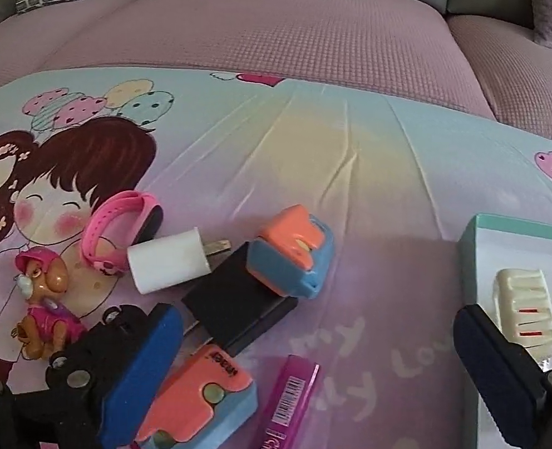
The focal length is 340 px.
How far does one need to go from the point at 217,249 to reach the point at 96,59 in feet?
1.391

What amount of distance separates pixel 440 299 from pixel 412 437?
0.283 ft

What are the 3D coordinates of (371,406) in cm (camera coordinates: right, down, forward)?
(4.8, 9.7, 15.7)

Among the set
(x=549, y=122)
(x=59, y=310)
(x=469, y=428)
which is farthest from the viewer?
(x=549, y=122)

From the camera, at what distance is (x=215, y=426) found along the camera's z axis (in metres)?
0.141

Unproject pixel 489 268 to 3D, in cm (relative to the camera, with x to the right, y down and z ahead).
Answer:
(14.1, 3.1, 19.5)

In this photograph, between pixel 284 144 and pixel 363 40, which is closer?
pixel 284 144

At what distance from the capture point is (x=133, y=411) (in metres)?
0.076

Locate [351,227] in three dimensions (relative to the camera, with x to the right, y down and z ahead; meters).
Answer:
(0.050, 0.002, 0.224)

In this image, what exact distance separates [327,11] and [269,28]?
0.123 metres

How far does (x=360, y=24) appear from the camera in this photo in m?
0.454

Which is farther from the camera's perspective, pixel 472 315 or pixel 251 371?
pixel 251 371

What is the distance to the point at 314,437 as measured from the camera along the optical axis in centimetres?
15.0

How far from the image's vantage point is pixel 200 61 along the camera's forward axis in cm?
39.2

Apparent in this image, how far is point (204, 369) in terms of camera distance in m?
0.156

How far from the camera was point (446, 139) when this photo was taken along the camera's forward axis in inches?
10.92

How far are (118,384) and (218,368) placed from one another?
9.0cm

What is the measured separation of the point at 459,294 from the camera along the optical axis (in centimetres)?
19.0

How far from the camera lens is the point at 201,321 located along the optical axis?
16.8 cm

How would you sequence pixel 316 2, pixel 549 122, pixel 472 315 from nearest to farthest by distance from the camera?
1. pixel 472 315
2. pixel 549 122
3. pixel 316 2

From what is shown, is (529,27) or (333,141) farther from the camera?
(529,27)

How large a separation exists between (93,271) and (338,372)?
0.169 meters

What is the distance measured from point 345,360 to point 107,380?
0.441 feet
